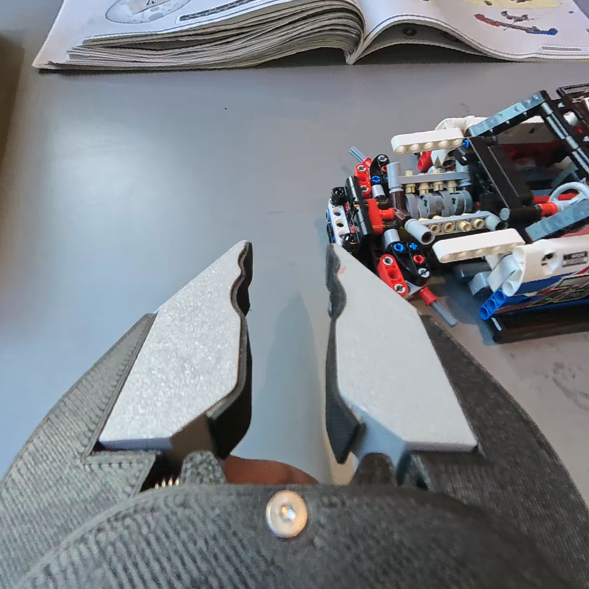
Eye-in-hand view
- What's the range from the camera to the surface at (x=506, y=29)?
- 32.2 cm
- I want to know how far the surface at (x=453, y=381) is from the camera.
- 7.6 cm
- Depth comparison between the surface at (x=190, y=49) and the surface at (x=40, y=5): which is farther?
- the surface at (x=40, y=5)
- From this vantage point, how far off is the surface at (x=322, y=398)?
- 16.5 cm
